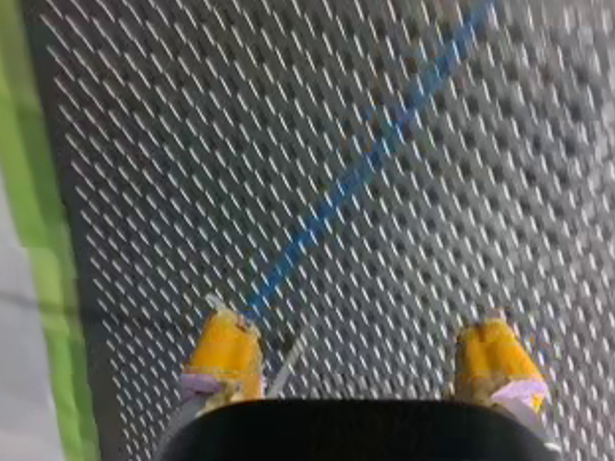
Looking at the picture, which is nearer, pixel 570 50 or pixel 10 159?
pixel 570 50

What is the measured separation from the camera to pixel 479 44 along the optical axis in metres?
0.348

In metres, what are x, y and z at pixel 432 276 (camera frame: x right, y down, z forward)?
(0.089, 0.032, 0.419)

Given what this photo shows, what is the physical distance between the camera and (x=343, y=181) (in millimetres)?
411

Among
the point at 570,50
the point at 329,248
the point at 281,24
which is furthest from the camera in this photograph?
the point at 329,248

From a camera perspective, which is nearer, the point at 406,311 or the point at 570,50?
the point at 570,50

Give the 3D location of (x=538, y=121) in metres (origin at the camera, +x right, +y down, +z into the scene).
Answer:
(0.141, -0.066, 0.356)

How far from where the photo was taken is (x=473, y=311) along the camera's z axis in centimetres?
42.1

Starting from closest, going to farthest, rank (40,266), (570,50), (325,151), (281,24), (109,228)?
(570,50), (281,24), (325,151), (109,228), (40,266)

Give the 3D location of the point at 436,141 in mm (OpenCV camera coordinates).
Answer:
(83, -58, 381)

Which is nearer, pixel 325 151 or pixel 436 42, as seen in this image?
pixel 436 42

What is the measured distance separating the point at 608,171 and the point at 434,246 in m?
0.120

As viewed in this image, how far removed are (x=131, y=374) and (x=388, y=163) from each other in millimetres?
317

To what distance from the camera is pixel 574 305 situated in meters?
0.396

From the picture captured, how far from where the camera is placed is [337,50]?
375mm

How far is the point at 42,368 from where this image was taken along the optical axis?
58.7cm

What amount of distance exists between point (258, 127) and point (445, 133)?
0.128 meters

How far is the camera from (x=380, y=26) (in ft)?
1.186

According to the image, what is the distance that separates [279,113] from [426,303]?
0.564 ft

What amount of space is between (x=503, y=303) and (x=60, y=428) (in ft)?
1.504

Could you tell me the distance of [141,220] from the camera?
1.561 feet

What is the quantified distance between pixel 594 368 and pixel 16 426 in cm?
56.4

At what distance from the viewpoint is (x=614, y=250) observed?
372mm
